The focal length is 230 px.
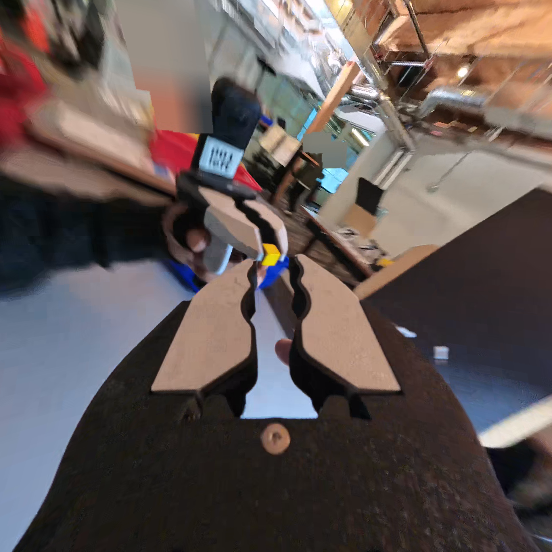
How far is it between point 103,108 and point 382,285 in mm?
1228

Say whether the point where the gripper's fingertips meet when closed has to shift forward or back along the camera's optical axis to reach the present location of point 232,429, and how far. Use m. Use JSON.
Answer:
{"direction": "back", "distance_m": 0.093}

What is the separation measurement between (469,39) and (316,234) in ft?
9.54

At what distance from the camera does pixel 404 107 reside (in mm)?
3951

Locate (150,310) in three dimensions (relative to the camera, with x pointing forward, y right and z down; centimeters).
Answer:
(40.2, -21.9, 5.9)

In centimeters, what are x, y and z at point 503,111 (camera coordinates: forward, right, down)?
(249.0, 244.4, -177.3)

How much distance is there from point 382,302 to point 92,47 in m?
4.31

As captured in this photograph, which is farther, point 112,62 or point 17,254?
point 112,62

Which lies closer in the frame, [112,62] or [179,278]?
[179,278]

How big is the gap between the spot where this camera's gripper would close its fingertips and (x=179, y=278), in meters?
0.42

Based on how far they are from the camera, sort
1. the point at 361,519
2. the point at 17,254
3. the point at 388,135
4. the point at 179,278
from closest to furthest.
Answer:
the point at 361,519
the point at 17,254
the point at 179,278
the point at 388,135

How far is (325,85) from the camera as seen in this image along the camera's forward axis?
4882 millimetres

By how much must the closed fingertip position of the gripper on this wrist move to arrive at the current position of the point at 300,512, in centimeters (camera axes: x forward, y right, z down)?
(-10.4, 0.5, 5.0)

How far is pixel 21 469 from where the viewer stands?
20.2cm

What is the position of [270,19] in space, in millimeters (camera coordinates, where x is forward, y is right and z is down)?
(4644, -118, -5134)

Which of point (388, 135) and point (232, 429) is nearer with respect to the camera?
point (232, 429)

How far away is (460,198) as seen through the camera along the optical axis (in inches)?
159.74

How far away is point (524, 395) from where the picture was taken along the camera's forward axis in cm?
34.2

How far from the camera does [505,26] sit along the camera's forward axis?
2421 mm

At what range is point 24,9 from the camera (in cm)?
276.0

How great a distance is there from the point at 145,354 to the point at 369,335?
0.239 feet

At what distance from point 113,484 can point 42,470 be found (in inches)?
10.97

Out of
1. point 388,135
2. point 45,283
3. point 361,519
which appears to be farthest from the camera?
point 388,135

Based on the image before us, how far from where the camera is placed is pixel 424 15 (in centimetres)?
316.2

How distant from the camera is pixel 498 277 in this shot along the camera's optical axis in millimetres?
433

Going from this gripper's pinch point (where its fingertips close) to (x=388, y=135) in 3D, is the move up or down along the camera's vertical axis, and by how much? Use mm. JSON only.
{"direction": "up", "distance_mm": 2904}

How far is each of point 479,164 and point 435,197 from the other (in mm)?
751
